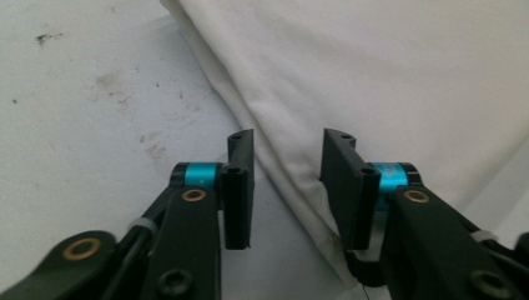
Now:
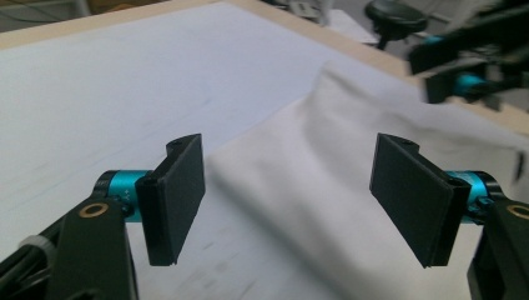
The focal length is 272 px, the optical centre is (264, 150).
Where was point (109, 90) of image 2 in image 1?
out of view
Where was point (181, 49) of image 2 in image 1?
out of view
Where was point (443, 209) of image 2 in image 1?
on the gripper
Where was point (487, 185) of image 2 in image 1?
on the gripper
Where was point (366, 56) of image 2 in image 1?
out of view
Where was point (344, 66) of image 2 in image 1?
out of view
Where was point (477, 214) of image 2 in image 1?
on the gripper
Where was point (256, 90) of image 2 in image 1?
out of view
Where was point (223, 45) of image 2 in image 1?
out of view
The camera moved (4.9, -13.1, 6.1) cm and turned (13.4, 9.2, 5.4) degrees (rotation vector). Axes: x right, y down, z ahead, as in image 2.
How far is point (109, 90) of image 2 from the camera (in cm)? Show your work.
Match in image 1: out of view, so can't triangulate
Depth by eye ≈ 25.0 cm
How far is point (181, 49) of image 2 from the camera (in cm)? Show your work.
Match in image 1: out of view, so can't triangulate
Depth by eye ≈ 32.3 cm
